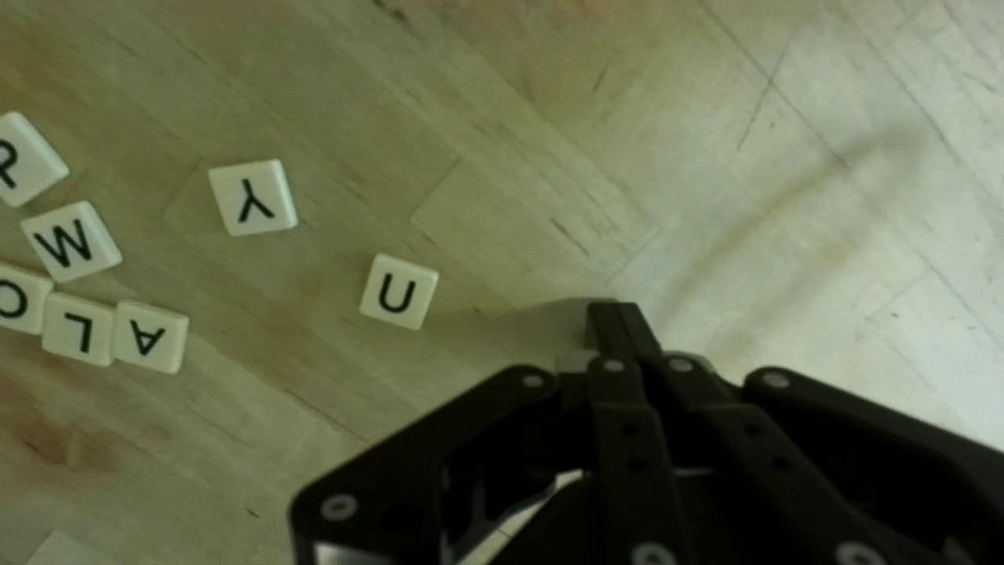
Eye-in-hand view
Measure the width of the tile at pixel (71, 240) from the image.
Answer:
About 1.9 centimeters.
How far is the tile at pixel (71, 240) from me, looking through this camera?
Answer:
About 15.7 centimeters.
